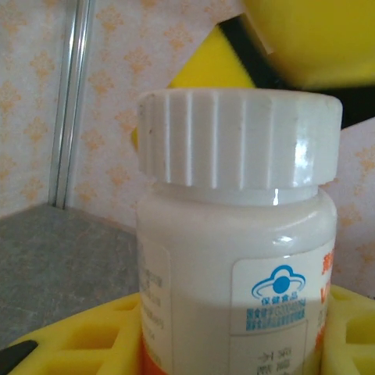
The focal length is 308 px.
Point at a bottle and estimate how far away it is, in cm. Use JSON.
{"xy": [234, 258], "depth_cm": 5.0}
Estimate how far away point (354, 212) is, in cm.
62.4
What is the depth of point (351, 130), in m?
0.59
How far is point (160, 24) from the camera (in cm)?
59.5
